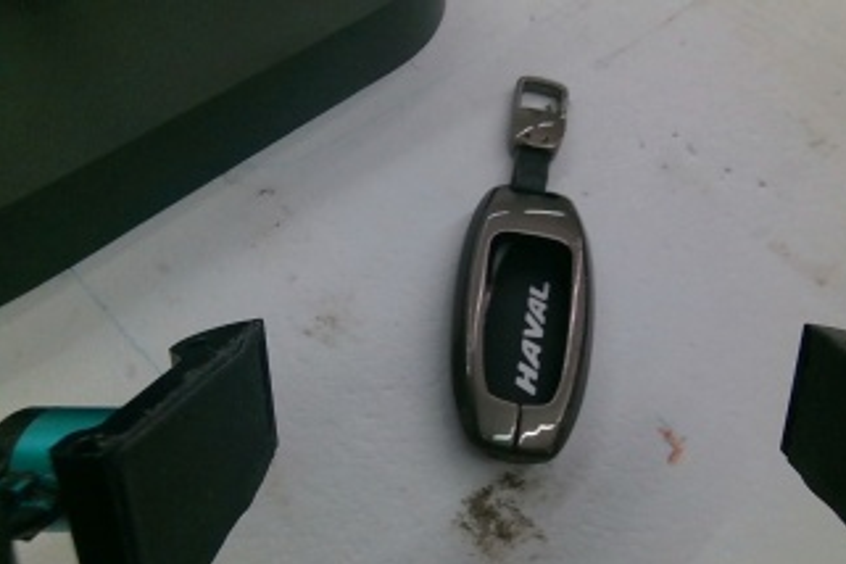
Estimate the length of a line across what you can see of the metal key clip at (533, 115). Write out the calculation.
True size ≈ 2.0 cm
Edge pixels: (512, 115), (565, 115)
Size in pixels = 565 − 512 = 53 px
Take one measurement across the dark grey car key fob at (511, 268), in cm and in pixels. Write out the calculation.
True size ≈ 3.9 cm
Edge pixels: (459, 268), (589, 268)
Size in pixels = 589 − 459 = 130 px
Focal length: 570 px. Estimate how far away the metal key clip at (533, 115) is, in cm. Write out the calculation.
Distance from the camera = focal length × true size / size in pixels = 570 × 2.0 / 53 = 21.5 cm
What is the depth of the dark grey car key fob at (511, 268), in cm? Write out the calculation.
Distance from the camera = focal length × true size / size in pixels = 570 × 3.9 / 130 = 17.1 cm
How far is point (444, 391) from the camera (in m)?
0.17
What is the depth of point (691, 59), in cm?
26.0
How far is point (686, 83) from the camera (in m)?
0.25
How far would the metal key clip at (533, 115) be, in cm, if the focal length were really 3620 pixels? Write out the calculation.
Distance from the camera = focal length × true size / size in pixels = 3620 × 2.0 / 53 = 136.6 cm
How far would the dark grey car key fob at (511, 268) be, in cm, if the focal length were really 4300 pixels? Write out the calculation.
Distance from the camera = focal length × true size / size in pixels = 4300 × 3.9 / 130 = 129.0 cm
